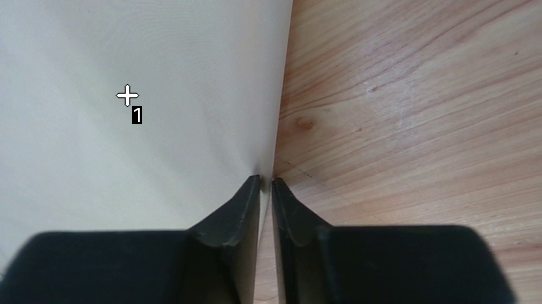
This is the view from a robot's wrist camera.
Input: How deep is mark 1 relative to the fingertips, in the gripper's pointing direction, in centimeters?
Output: 3.0 cm
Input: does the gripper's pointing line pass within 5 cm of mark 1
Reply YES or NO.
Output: NO
